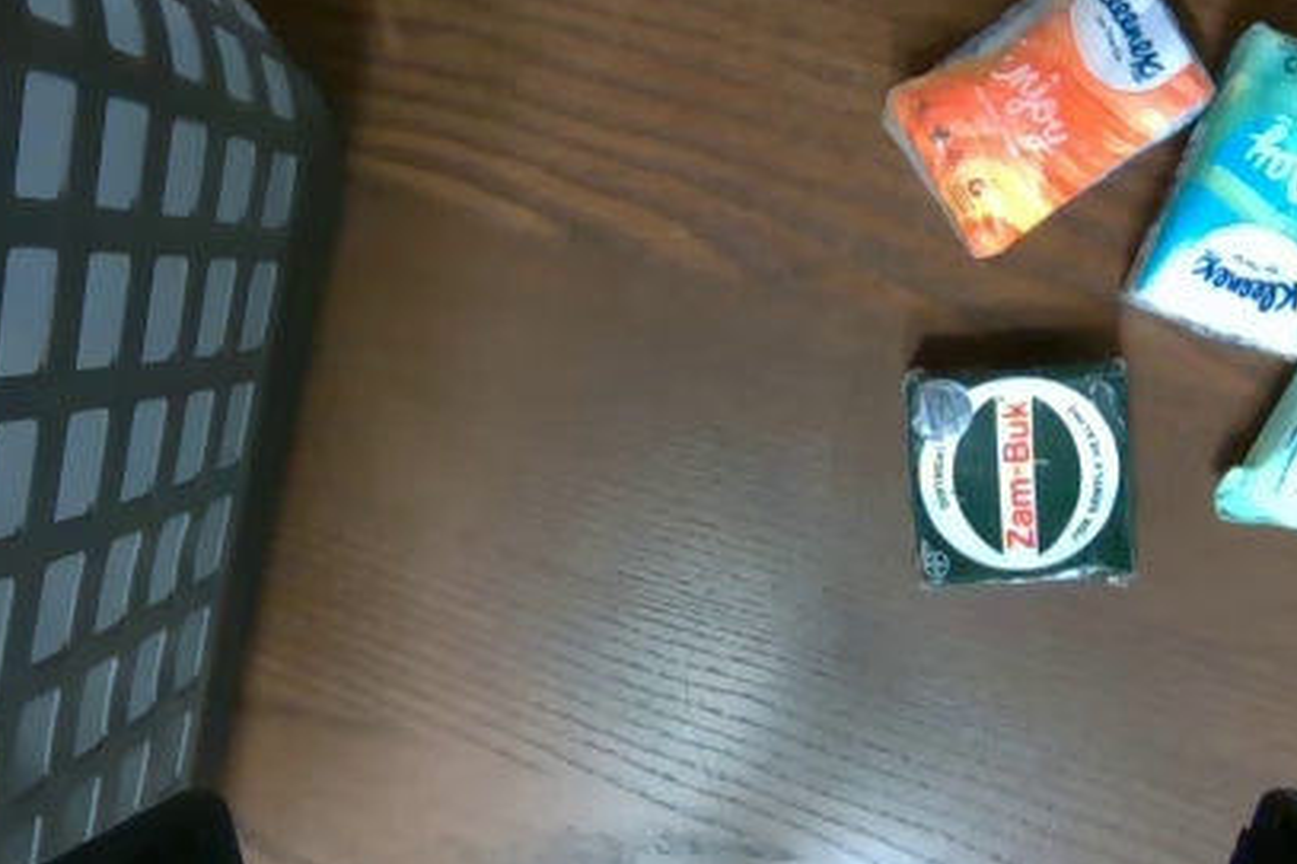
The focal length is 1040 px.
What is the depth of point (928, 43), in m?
0.31
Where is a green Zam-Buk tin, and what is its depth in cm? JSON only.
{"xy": [1021, 435], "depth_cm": 29.3}
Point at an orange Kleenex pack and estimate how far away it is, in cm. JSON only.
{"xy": [1078, 81], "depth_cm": 26.8}
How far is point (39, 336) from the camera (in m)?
0.21
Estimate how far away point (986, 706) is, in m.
0.33
